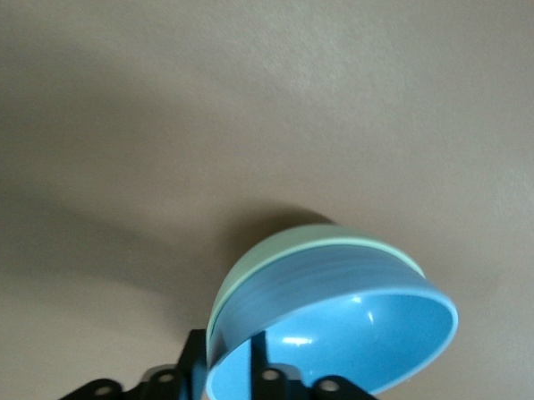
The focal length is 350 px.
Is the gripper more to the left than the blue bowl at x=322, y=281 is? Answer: Yes
